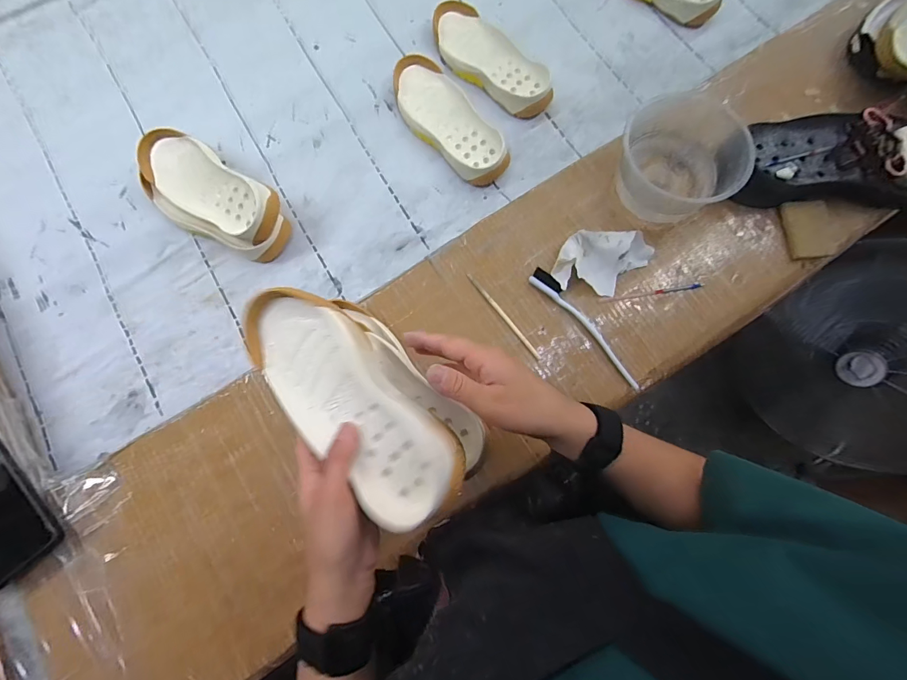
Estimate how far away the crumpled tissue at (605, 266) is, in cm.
47.6
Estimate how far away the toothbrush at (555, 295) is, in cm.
46.4
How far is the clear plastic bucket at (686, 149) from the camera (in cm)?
47.7
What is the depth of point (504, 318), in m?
0.473
